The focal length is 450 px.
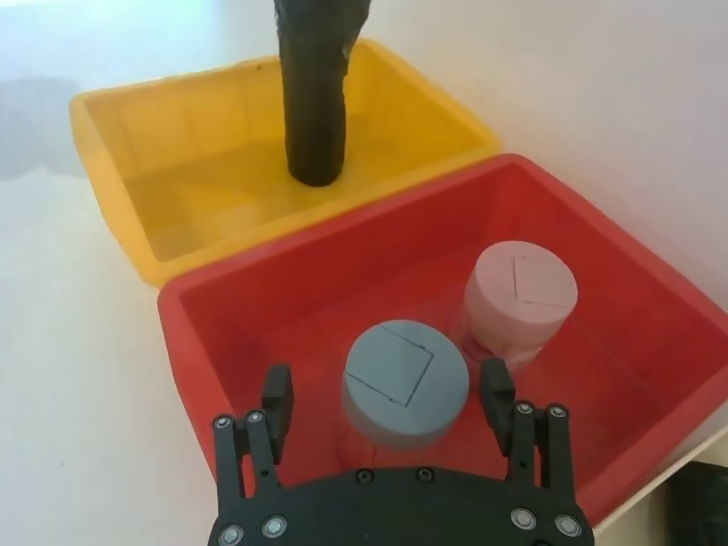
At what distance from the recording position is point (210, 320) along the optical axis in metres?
0.232

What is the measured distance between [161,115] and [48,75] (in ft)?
0.655

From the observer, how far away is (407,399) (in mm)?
169

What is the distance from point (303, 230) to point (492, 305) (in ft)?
0.340

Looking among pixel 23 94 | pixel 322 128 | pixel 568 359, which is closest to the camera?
pixel 568 359

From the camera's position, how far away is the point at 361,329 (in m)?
0.277

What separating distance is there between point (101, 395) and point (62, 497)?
5.1 centimetres

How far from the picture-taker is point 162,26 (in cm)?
50.3

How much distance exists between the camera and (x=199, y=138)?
1.164 feet

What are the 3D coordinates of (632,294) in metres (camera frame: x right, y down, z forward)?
(0.153, 0.012, 0.252)

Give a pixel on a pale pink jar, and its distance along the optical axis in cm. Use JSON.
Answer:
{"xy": [520, 296], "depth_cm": 20.4}

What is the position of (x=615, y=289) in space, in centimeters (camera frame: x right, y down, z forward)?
(14.7, 1.0, 26.0)

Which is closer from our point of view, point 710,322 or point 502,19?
point 710,322

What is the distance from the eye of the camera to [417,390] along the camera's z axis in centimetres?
17.1

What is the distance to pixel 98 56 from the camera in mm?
455

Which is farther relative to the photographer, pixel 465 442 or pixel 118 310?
pixel 118 310

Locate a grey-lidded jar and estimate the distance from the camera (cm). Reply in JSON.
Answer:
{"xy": [405, 376], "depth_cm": 17.5}

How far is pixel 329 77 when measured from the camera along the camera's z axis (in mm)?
288

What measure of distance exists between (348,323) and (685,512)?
0.644 feet
